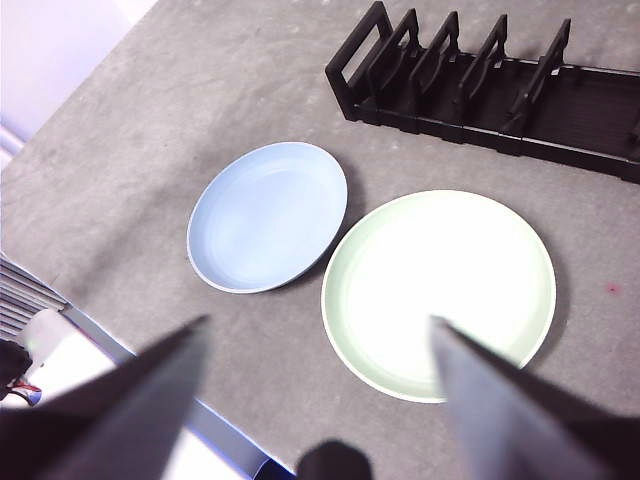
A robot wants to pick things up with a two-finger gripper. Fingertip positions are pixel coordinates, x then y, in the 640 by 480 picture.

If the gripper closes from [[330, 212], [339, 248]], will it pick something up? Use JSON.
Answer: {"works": false, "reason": "finger_hits_object"}

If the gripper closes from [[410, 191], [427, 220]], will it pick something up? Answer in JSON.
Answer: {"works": true}

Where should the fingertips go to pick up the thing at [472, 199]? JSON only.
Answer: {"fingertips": [[509, 255], [548, 241]]}

